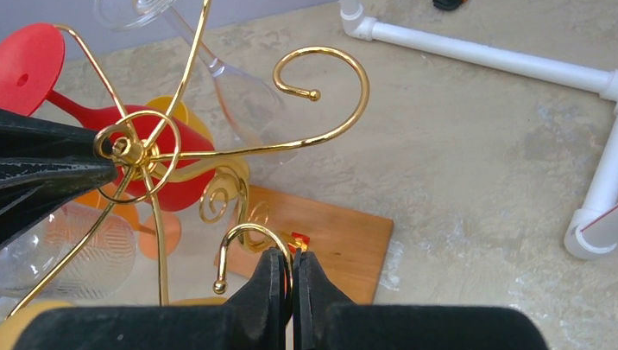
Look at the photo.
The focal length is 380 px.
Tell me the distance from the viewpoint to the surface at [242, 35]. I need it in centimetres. That's 66.8 cm.
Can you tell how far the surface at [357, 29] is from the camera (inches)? Roughly 22.3 in from the viewpoint.
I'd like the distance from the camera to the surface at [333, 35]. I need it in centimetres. Its depth is about 60.9 cm.
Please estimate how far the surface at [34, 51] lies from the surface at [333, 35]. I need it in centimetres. Looks like 46.1 cm.
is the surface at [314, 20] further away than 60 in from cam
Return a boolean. false
